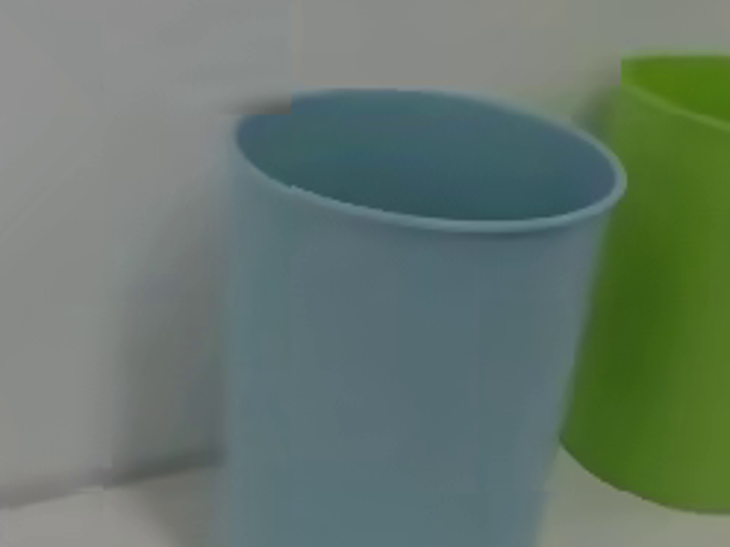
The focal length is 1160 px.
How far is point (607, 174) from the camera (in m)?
0.484
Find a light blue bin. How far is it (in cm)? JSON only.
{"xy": [395, 395], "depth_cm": 43.7}
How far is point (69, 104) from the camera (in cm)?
52.5
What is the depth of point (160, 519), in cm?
59.9
